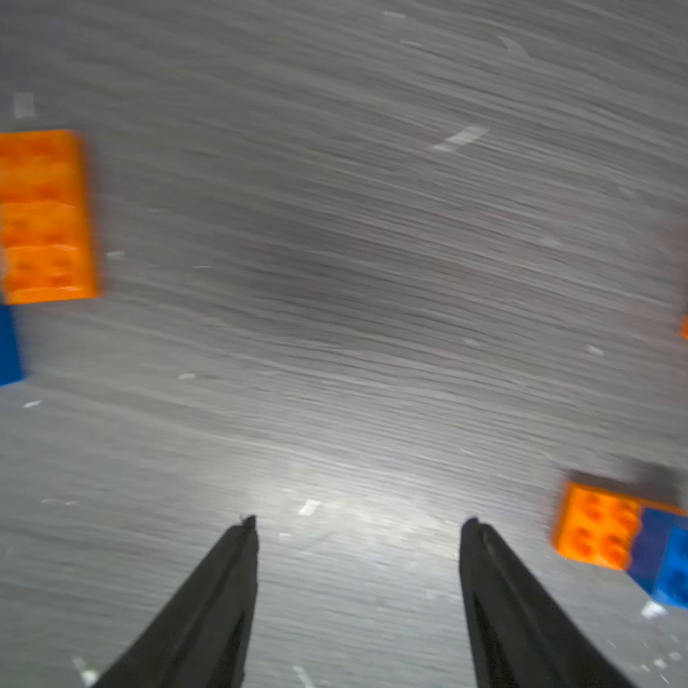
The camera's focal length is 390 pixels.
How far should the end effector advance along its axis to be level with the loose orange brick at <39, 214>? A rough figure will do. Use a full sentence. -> Along the gripper's pointing direction, the loose orange brick at <39, 214> lies ahead of the fingertips by 0.10 metres.
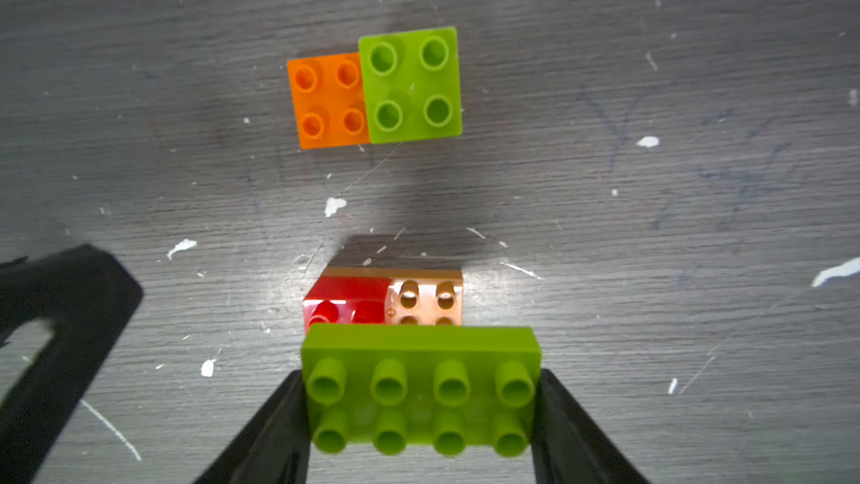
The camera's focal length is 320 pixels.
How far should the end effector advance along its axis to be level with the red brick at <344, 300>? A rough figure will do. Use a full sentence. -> Along the gripper's pointing direction, the red brick at <344, 300> lies ahead of the fingertips by 0.03 metres.
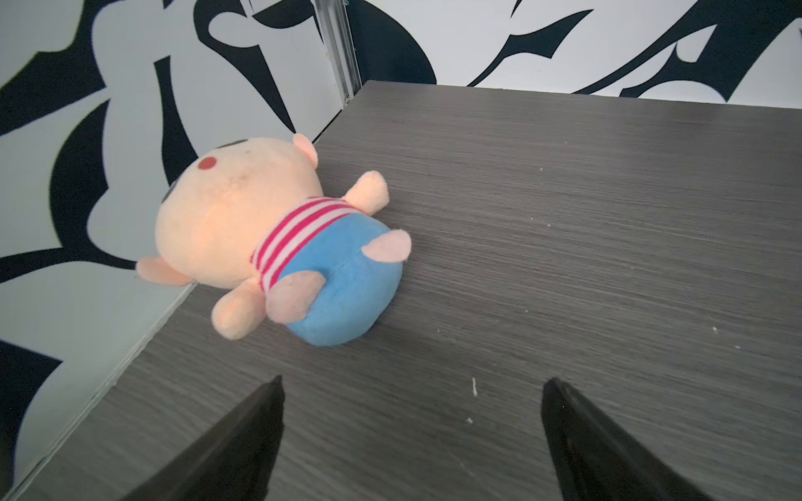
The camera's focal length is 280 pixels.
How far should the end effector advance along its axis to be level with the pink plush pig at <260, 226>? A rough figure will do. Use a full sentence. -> Along the gripper's pointing direction, the pink plush pig at <260, 226> lies ahead of the fingertips by 0.09 metres.
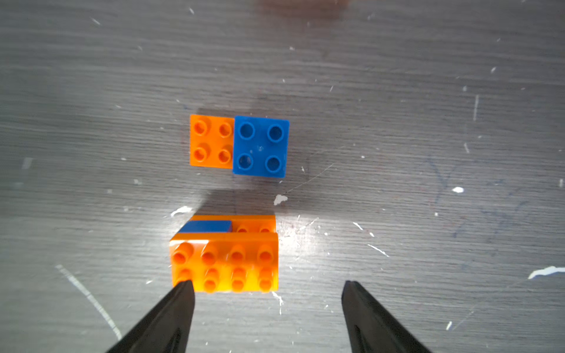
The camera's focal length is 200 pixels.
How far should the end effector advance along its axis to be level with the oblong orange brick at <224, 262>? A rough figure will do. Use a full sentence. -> Along the gripper's pointing direction, the oblong orange brick at <224, 262> lies ahead of the fingertips by 0.02 metres.
